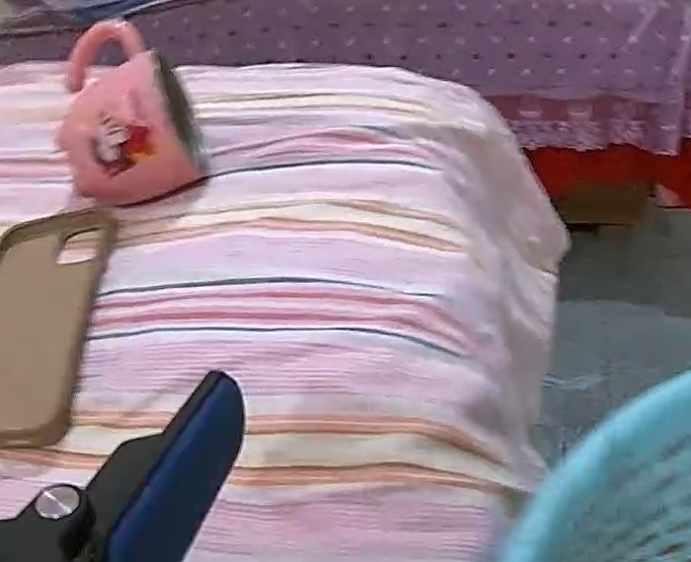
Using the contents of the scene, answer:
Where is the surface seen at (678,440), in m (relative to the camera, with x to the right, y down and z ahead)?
(0.120, 0.063, 0.203)

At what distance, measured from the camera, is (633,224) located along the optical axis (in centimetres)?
105.9

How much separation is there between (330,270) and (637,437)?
0.144 metres

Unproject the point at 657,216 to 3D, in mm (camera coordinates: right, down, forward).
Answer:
(590, -114, 1080)

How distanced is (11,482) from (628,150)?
89.8 centimetres

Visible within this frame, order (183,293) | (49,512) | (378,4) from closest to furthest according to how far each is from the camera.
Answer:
1. (49,512)
2. (183,293)
3. (378,4)

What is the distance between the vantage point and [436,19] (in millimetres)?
787

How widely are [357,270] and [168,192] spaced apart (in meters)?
0.131

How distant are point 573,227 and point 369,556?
1001 mm

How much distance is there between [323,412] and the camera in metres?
0.219

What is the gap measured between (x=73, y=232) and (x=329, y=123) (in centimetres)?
16.7

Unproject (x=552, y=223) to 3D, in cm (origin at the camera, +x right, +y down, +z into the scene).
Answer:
(17.4, -4.7, 50.5)

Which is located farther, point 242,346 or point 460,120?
point 460,120

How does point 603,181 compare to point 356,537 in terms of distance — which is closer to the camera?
point 356,537

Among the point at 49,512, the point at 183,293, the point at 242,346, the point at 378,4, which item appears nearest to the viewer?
the point at 49,512

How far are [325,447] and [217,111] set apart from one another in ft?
0.869

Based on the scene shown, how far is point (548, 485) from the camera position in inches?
6.98

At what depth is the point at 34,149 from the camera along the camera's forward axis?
396mm

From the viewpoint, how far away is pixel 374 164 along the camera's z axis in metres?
0.338

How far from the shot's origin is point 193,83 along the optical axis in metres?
0.433

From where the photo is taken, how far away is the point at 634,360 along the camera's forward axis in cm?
83.0

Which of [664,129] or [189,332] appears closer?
[189,332]

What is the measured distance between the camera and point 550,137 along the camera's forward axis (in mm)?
867
